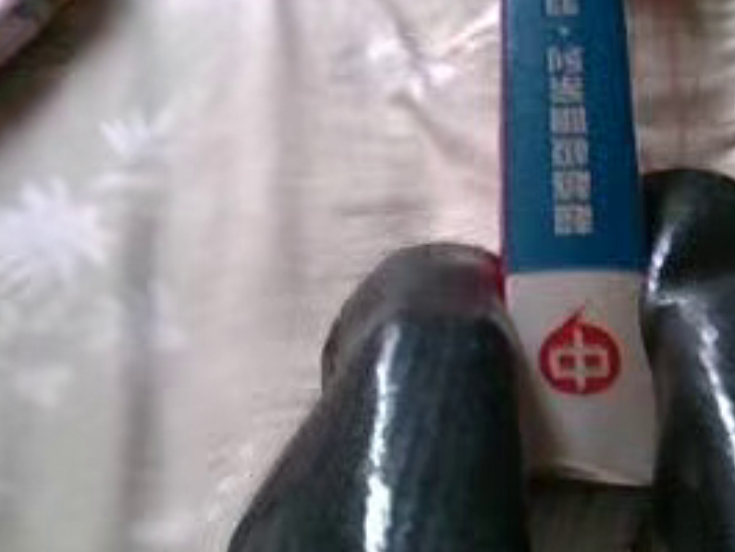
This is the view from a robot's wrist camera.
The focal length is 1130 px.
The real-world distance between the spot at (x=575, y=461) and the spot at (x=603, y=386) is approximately 6 mm.
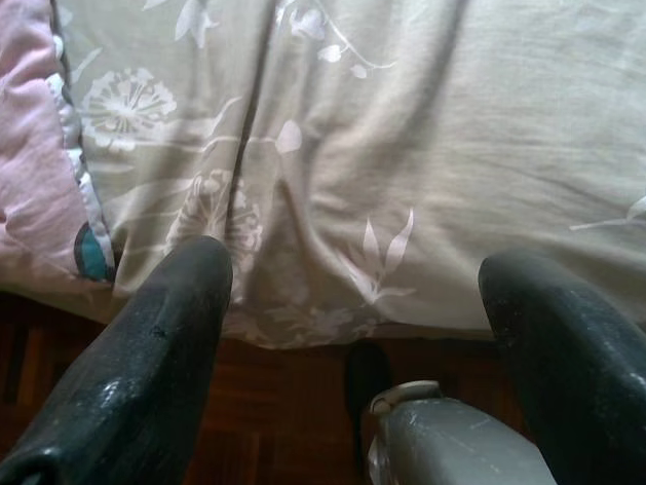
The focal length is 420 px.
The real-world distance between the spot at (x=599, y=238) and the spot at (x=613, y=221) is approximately 13 mm.
